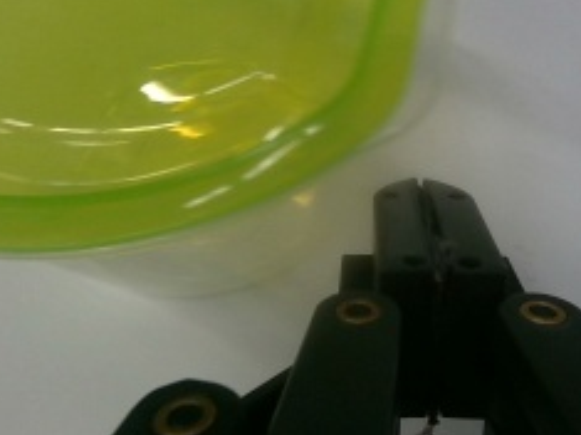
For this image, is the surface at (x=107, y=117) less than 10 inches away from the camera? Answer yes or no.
yes
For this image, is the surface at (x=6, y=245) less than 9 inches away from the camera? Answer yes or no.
yes
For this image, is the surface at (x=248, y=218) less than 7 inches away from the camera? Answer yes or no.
yes
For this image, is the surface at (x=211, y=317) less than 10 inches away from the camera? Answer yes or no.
yes
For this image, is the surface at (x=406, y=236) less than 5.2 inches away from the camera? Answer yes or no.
yes
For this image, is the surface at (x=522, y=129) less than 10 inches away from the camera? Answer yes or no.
yes
